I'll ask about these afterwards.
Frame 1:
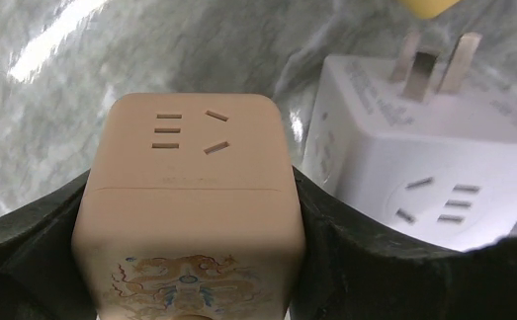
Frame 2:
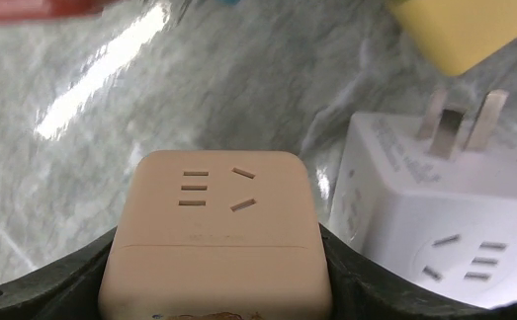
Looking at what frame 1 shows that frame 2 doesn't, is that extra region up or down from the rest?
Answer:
down
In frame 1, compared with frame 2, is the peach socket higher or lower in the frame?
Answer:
higher
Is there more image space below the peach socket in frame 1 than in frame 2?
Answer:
yes
